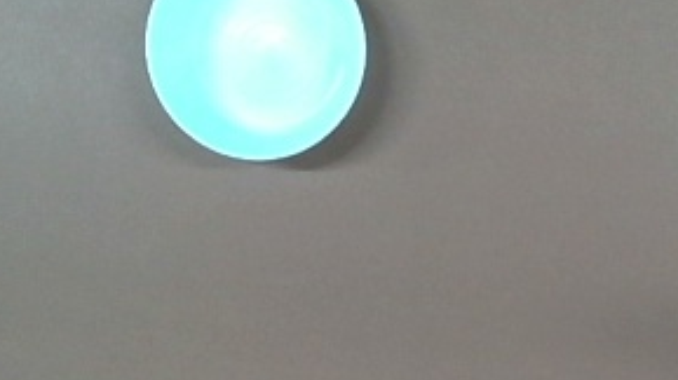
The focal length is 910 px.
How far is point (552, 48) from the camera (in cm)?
53.2
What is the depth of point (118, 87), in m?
0.538
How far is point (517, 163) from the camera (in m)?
0.542
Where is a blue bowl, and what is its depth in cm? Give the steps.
Pixel: (259, 50)
Edge pixels: (146, 48), (367, 48)
Size in pixels = 367 - 146 = 221 px
Real size ≈ 12.3 cm
Depth = focal length · real size / size in pixels = 910 · 12.3 / 221 = 50.6 cm
